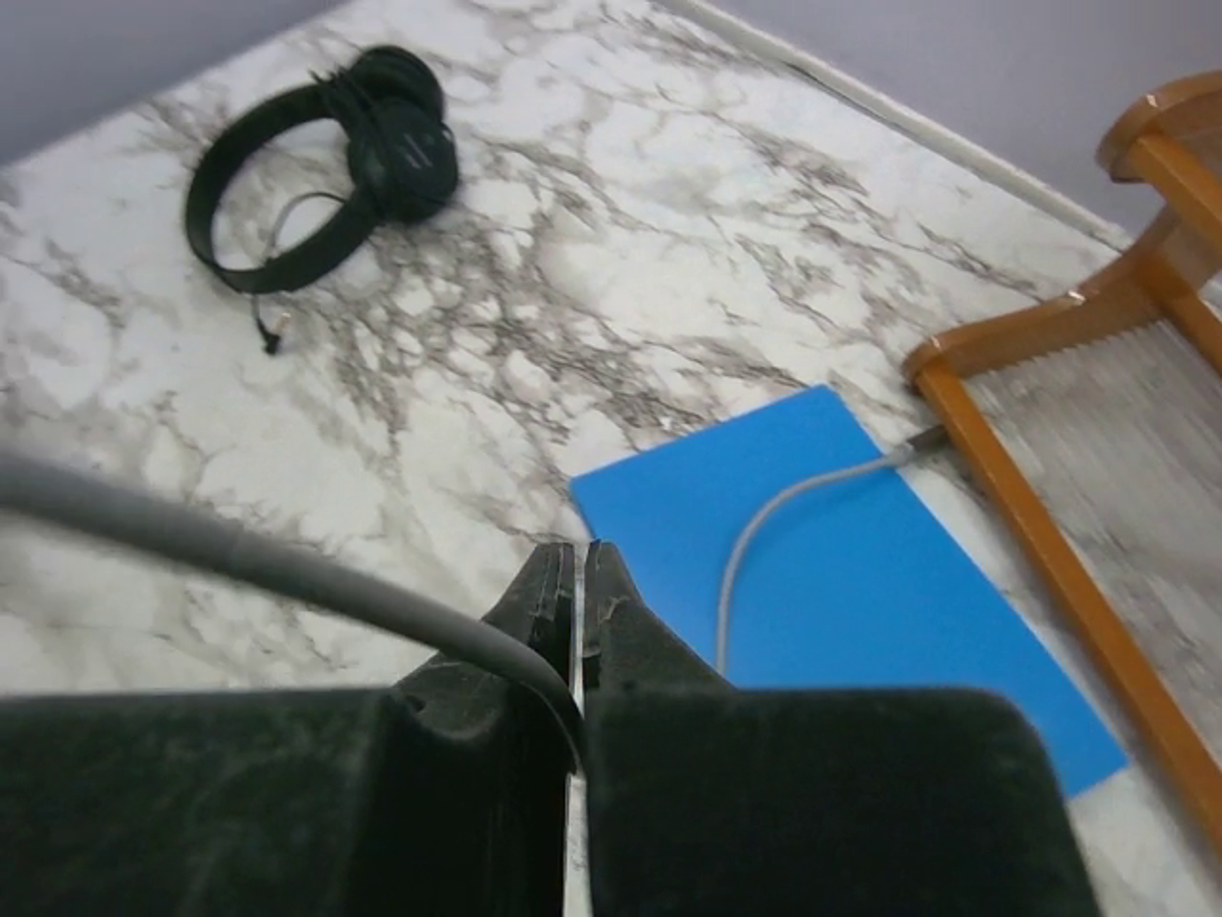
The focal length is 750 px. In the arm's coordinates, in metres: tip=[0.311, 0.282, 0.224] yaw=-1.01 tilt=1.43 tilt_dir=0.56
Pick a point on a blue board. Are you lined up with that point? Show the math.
Blue board: at (860, 593)
Going straight down, the gripper lands at: (595, 761)
Gap right in the image ≈ 0.123 m
Gap up in the image ≈ 0.072 m
Image right, in the arm's axes = (cos(yaw), sin(yaw)) = (cos(-1.01), sin(-1.01)) = (0.532, -0.847)
Image up, in the arm's axes = (-sin(yaw), cos(yaw)) = (0.847, 0.532)
Move = gap right · image right + gap up · image up = 0.123 · (0.532, -0.847) + 0.072 · (0.847, 0.532) = (0.126, -0.066) m
New position = tip + move = (0.311, 0.282) + (0.126, -0.066) = (0.437, 0.216) m
Distance to move = √(0.126² + (-0.066)²) = 0.142 m
Lined up (within 0.02 m)? 0.142 ≥ 0.02, so no
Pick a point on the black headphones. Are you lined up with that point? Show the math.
Black headphones: at (384, 100)
Going straight down, the gripper lands at: (595, 761)
Gap right in the image ≈ -0.132 m
Gap up in the image ≈ 0.367 m
Image right, in the arm's axes = (cos(yaw), sin(yaw)) = (cos(-1.01), sin(-1.01)) = (0.532, -0.847)
Image up, in the arm's axes = (-sin(yaw), cos(yaw)) = (0.847, 0.532)
Move = gap right · image right + gap up · image up = -0.132 · (0.532, -0.847) + 0.367 · (0.847, 0.532) = (0.241, 0.307) m
New position = tip + move = (0.311, 0.282) + (0.241, 0.307) = (0.552, 0.589) m
Distance to move = √(0.241² + 0.307²) = 0.390 m
Lined up (within 0.02 m)? 0.390 ≥ 0.02, so no
